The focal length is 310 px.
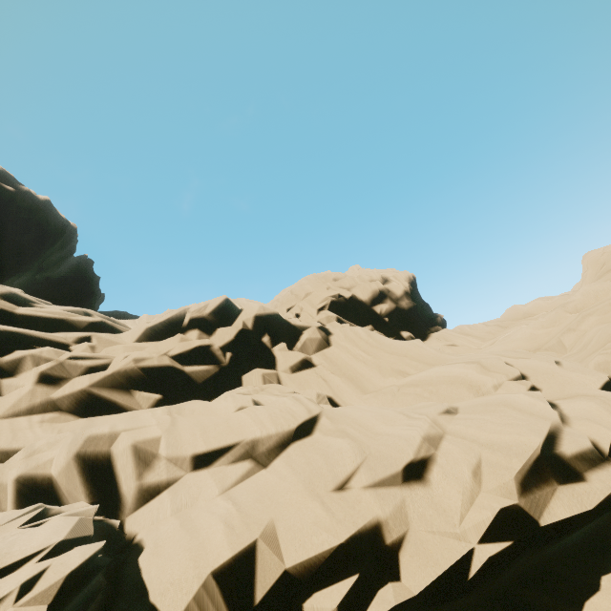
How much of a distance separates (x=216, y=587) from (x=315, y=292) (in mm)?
16842

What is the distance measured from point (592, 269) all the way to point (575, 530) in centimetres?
2644

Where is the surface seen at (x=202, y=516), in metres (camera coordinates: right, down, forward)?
(-1.85, 3.80, 5.50)

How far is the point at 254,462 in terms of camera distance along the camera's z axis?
7.02 metres

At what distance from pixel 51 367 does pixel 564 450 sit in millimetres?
14175

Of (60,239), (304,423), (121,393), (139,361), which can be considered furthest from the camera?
(60,239)

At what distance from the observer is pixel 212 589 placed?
429 centimetres

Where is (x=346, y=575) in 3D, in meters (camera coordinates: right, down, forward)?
(0.65, 4.33, 4.90)

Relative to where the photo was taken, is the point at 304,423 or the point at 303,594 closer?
the point at 303,594

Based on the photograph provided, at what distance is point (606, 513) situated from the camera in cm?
545

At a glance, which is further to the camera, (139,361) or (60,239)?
(60,239)

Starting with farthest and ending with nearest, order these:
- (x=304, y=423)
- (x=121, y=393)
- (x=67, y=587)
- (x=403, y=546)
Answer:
1. (x=121, y=393)
2. (x=304, y=423)
3. (x=403, y=546)
4. (x=67, y=587)

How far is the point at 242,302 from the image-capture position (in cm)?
3136

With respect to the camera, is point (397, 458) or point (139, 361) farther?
point (139, 361)

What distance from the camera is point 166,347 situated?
12852 millimetres

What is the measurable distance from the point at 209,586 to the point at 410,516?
11.5 feet

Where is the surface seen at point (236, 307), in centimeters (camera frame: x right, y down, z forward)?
(-342, 12, 1508)

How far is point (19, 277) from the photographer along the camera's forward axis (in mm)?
39875

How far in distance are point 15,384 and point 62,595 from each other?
948 cm

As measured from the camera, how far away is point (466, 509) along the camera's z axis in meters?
5.32

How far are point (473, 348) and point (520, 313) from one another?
5.77 meters

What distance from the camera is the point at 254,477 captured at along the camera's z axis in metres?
6.62

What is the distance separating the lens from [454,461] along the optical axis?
5.81 m
